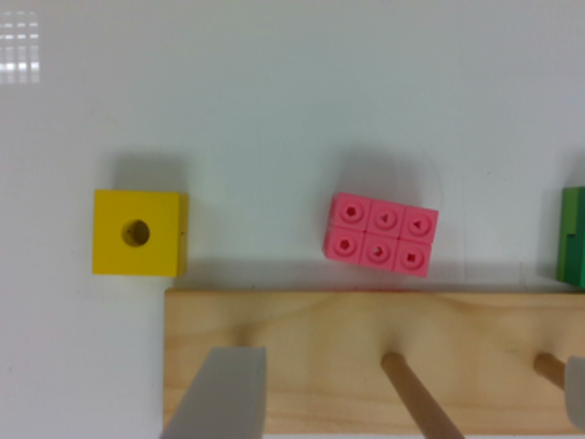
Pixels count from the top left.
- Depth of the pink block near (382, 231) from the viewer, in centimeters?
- 32.1 centimeters
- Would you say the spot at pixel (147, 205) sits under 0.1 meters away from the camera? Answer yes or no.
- No
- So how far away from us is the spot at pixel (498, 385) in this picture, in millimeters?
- 344 millimeters
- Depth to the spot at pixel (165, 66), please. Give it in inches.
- 14.0 inches
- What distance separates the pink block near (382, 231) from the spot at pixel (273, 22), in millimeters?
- 149 millimeters
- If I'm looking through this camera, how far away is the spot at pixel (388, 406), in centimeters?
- 34.3 centimeters
